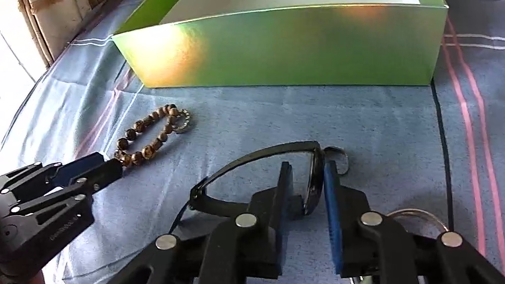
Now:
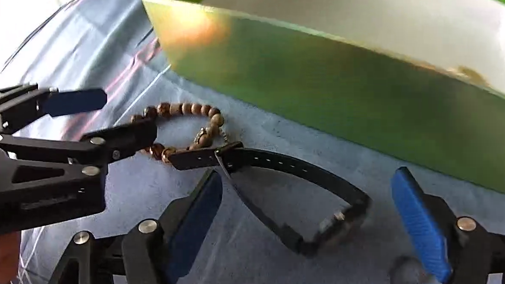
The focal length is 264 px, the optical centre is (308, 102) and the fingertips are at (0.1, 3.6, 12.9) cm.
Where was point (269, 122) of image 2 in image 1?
[220, 93]
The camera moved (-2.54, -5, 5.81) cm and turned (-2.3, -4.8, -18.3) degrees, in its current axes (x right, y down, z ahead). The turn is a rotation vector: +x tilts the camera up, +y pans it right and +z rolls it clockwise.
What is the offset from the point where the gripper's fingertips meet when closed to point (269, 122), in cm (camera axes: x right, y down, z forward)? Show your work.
In image 1: (220, 93)
Lens distortion: small
Corrected for the turn = (220, 93) rotated by (2.3, 4.8, 18.3) degrees = (252, 60)
Shift in y = 60 - 122 = -62 px
Pixels from centre = 60 - 102 = -42 px
Depth = (focal length × move down - pixels from centre × move ahead) / shift = (264 × (-5) - (-42) × 5.81) / (-62) = (-1320 - (-244.02)) / (-62) = -1075.98 / (-62) = 17.4 cm
Right of the camera = (x - centre x) × depth / focal length = (269 - 308) × 17.4 / 264 = -2.6 cm
Down from the camera = (y - centre y) × depth / focal length = (122 - 102) × 17.4 / 264 = 1.3 cm
Offset = (right, down, depth) - fingertips = (-2.6, 1.3, 17.4) - (0.1, 3.6, 12.9) = (-2.7, -2.3, 4.5) cm
Between the fingers? no
